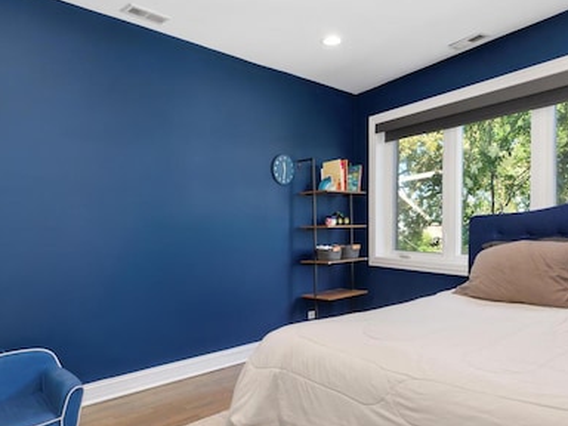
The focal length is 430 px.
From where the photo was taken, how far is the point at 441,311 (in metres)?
2.25

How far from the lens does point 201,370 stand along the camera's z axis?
11.1 ft

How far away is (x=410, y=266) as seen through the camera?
405cm

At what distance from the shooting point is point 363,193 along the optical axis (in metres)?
4.38

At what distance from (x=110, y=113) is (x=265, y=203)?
1504 millimetres

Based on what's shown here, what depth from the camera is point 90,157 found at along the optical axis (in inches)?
113

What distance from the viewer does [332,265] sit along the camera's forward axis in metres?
4.44

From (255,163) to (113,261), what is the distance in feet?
4.87

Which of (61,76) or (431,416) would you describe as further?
(61,76)

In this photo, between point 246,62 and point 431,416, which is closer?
point 431,416

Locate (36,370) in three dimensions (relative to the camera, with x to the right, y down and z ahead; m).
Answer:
(-1.48, 0.94, 2.48)

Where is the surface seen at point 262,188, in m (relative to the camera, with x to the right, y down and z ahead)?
(-0.20, -0.21, 3.86)

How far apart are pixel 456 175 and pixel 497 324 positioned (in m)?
2.15

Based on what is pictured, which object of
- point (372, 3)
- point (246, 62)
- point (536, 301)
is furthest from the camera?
point (246, 62)

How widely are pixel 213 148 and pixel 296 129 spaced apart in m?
0.97

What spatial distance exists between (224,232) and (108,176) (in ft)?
3.41

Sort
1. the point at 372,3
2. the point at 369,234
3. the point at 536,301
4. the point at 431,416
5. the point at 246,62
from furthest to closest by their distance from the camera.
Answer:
1. the point at 369,234
2. the point at 246,62
3. the point at 372,3
4. the point at 536,301
5. the point at 431,416

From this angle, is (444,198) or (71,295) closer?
(71,295)

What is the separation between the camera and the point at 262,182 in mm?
3865

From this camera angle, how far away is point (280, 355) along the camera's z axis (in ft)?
5.59

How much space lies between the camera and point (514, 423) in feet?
3.54

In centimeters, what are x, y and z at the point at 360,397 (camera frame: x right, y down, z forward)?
(25, 60, 140)

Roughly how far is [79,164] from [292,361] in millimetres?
2009
